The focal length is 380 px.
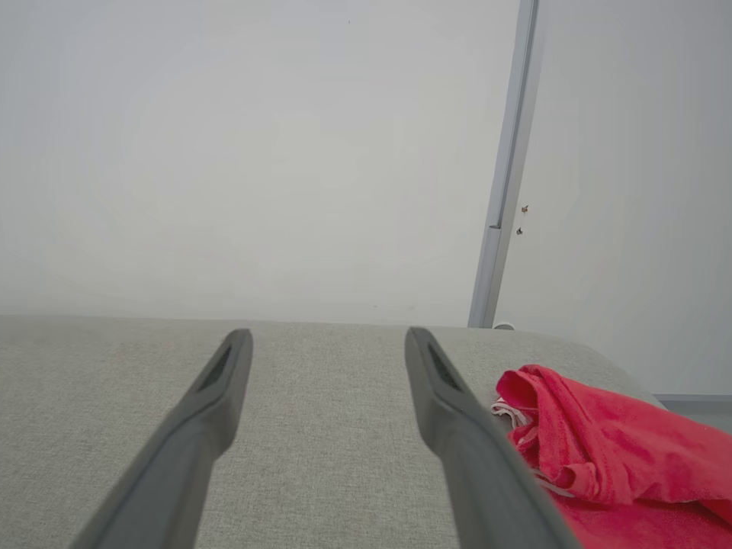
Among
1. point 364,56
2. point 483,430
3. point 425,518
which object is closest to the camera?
point 483,430

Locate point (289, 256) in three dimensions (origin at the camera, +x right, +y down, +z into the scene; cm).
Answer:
(-13.2, -3.1, 63.3)

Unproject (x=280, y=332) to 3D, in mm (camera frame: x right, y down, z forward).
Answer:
(-106, 71, 454)

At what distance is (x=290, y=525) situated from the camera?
0.766ft

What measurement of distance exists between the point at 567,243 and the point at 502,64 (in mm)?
321

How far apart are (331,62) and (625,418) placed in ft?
1.762

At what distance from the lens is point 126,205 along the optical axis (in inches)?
22.52

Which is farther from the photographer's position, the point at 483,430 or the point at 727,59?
the point at 727,59

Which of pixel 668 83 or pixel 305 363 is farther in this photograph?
pixel 668 83

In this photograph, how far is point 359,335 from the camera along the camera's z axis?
0.464 m

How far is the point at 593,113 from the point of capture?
624mm

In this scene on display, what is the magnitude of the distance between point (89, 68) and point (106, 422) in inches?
20.29

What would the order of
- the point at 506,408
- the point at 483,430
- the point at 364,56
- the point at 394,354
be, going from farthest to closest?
the point at 364,56, the point at 394,354, the point at 506,408, the point at 483,430

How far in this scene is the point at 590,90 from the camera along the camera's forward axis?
0.612m

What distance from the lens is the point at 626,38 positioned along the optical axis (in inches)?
23.22

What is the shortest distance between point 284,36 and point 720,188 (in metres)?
0.749

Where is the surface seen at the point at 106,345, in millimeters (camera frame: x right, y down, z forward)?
(-295, 81, 395)

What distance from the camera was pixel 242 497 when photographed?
24.6 centimetres

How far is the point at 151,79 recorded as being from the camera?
51.5 cm

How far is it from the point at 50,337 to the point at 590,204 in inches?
32.46

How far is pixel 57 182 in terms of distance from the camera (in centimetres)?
54.5

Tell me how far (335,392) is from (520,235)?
0.480 m
